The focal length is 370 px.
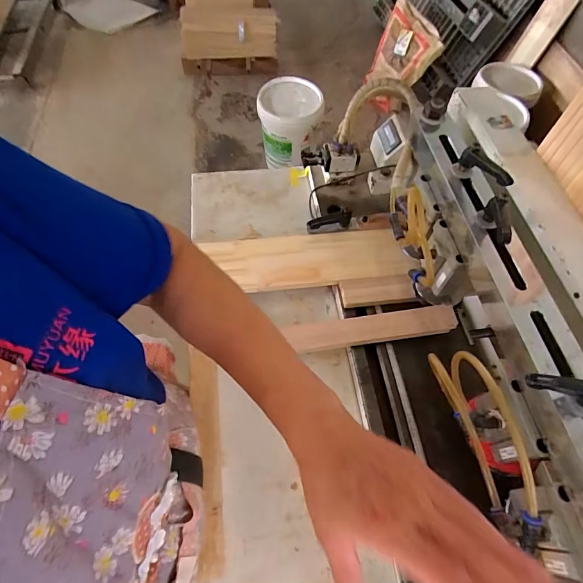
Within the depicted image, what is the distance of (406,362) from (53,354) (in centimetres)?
47.3

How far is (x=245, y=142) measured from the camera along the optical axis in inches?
75.08

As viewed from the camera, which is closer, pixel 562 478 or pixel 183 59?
pixel 562 478

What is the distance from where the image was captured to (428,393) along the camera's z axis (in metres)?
0.530

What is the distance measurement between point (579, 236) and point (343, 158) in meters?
0.394

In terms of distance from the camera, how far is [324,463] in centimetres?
26.4

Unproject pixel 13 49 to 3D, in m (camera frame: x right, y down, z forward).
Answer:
(-1.511, -1.318, 2.028)

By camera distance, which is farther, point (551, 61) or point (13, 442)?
point (551, 61)

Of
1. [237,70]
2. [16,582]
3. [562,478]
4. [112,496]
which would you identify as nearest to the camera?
[16,582]

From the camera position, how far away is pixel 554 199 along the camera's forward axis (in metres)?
0.501

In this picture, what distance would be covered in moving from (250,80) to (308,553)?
2162 millimetres

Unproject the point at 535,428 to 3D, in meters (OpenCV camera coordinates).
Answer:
(0.247, 0.138, 0.377)

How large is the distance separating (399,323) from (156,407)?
0.395 m

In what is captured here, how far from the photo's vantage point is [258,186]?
768mm

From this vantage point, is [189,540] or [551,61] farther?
[551,61]

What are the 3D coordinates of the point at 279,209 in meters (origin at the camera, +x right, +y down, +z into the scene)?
(-0.024, -0.162, 0.733)

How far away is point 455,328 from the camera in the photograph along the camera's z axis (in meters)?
0.559

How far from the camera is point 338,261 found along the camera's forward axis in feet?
2.086

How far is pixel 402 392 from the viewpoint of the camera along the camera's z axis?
1.782ft

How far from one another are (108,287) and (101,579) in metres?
0.205

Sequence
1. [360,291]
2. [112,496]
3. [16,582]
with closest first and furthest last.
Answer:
[16,582] → [112,496] → [360,291]

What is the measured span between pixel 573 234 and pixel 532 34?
1.928m

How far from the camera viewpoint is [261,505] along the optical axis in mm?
482
